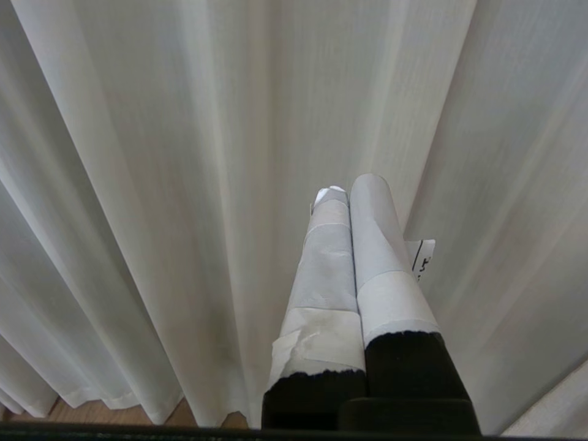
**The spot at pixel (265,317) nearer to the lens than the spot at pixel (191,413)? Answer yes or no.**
Yes.

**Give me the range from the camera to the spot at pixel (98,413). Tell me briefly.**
In camera coordinates, the spot at pixel (98,413) has a depth of 1012 mm.

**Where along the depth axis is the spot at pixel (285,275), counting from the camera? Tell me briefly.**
From the viewpoint of this photo, the spot at pixel (285,275) is 580 mm away.

